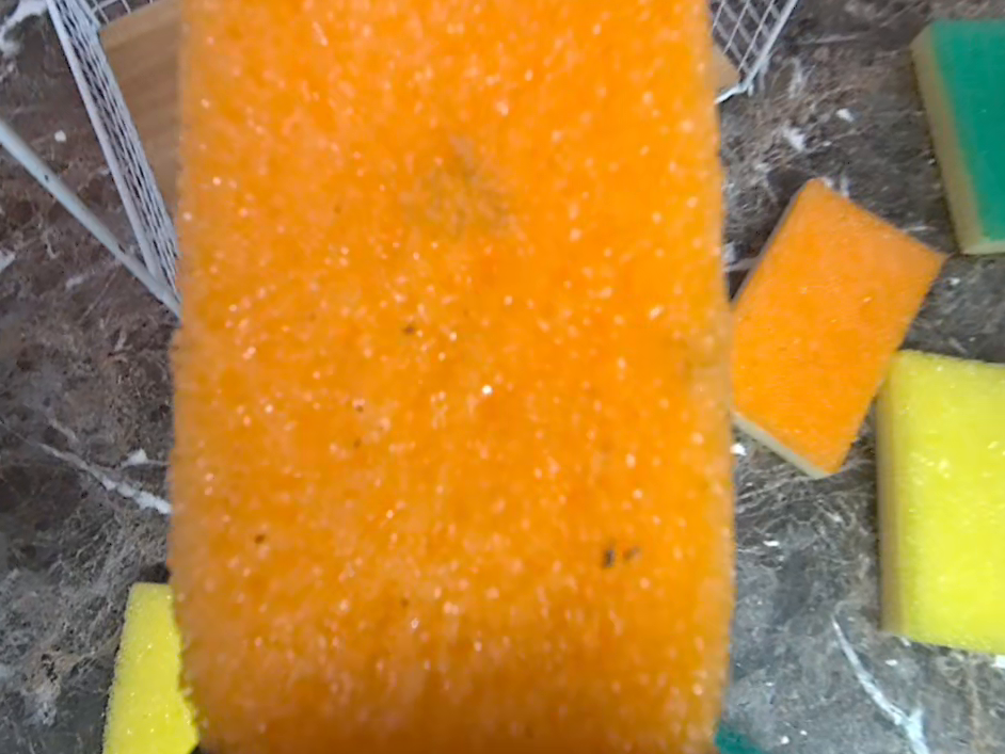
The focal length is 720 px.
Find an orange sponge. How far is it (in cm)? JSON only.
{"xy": [450, 379], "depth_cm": 8.2}
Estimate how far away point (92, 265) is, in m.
0.368
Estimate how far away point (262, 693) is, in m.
0.080
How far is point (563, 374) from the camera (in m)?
0.082
